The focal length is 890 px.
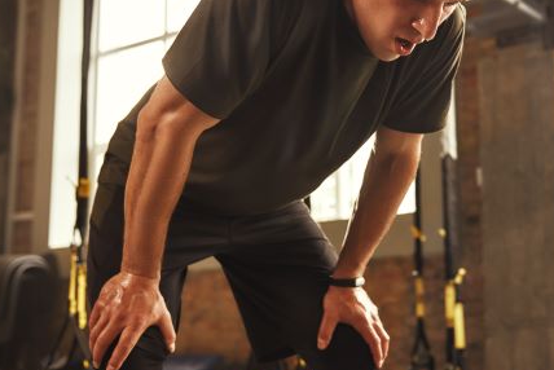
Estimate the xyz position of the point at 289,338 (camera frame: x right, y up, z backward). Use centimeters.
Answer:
(3, -32, -190)

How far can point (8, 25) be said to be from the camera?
8947mm

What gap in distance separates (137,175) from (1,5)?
313 inches

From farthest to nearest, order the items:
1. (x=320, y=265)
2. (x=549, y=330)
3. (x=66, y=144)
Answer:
(x=66, y=144) > (x=549, y=330) > (x=320, y=265)

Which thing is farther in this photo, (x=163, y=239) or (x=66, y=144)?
(x=66, y=144)

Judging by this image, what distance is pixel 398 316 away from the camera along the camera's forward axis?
594 cm

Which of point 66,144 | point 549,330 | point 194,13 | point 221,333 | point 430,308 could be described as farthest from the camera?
point 66,144

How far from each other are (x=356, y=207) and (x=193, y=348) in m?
5.25

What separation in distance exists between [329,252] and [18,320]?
6.30 metres

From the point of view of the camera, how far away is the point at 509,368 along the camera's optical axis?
4.99m

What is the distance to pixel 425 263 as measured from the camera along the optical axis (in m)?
5.84

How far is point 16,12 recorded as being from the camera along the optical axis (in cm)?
899

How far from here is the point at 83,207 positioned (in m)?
3.11

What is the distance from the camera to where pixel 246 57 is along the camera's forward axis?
59.8 inches

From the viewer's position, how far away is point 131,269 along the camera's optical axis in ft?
5.16

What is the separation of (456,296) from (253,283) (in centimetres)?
235

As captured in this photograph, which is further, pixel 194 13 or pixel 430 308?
pixel 430 308

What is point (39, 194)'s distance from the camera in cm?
835

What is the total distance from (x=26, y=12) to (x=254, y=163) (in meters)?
7.80

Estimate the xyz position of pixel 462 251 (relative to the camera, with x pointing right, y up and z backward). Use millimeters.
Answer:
(1180, -424, -5641)

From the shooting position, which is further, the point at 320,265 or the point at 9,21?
the point at 9,21

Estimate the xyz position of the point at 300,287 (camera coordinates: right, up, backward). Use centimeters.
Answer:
(5, -22, -189)

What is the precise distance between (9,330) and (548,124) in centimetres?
472
